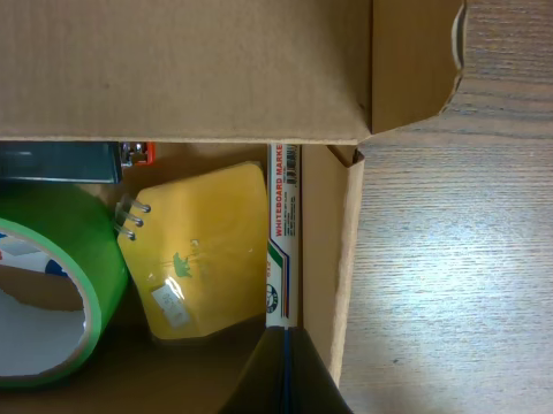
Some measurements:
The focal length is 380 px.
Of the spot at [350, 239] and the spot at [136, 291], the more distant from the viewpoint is the spot at [136, 291].
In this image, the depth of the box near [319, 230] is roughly 0.133 m.
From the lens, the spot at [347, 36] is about 0.099 m away.
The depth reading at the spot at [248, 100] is 0.099 m.
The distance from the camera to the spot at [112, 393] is 0.177 m.
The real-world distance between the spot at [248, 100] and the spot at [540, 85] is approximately 0.176 m.
